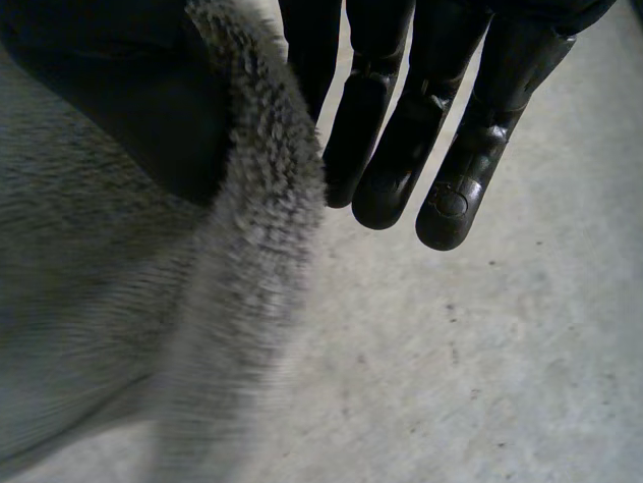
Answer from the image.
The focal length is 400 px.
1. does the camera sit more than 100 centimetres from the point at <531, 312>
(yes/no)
No.
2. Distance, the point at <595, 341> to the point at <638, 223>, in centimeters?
31.9
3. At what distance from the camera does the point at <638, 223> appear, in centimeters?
91.5
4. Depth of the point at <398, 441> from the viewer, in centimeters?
61.4
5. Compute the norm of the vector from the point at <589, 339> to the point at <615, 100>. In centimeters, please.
58.2
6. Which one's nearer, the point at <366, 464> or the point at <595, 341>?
point at <366, 464>
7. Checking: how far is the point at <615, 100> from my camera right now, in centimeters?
95.5
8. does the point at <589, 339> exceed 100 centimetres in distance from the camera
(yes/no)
No.
